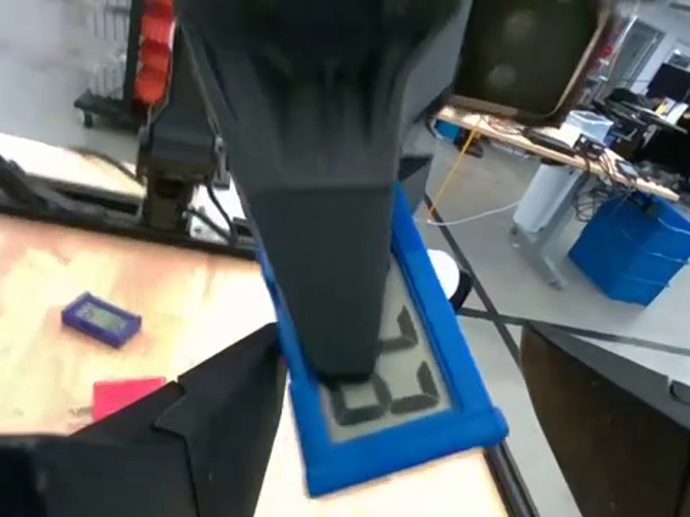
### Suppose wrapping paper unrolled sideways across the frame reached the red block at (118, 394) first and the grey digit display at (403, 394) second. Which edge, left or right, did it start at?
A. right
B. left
B. left

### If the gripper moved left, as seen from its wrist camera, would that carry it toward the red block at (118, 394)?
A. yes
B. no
A. yes

